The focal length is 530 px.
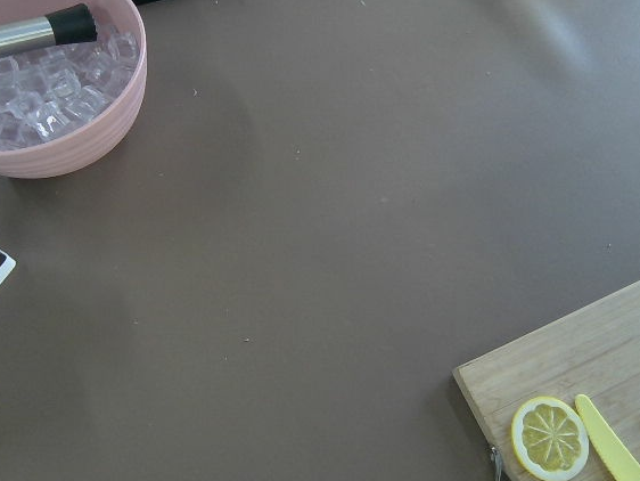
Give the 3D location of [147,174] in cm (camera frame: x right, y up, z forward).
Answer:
(-15.8, 6.0, 48.1)

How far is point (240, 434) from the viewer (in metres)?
0.40

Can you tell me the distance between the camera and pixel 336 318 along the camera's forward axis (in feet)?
1.44

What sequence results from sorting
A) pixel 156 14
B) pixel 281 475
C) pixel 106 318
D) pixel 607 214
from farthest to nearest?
pixel 156 14 > pixel 607 214 > pixel 106 318 > pixel 281 475

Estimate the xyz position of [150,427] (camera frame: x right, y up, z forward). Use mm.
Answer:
(-126, -140, 394)

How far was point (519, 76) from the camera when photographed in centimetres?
55.9

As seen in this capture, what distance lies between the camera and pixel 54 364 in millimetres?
408

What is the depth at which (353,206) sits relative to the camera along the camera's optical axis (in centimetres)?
48.2

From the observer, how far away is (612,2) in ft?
2.01

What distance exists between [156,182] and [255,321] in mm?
159

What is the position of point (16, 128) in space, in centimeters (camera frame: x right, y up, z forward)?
(-24.2, 8.9, 41.7)

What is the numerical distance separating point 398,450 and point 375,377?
5.6cm

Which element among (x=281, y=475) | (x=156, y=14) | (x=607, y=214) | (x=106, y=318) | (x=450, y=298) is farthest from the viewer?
(x=156, y=14)

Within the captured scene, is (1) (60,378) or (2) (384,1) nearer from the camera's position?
(1) (60,378)

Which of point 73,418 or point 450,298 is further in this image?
point 450,298

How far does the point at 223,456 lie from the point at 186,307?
0.12 m

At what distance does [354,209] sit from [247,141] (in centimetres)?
12.2

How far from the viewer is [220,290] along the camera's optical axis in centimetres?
44.2

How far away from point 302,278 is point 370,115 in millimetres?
185

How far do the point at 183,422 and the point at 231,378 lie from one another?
4.7cm

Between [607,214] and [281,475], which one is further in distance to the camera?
[607,214]

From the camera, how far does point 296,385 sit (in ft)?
1.36

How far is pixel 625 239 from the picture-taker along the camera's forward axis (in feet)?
1.60
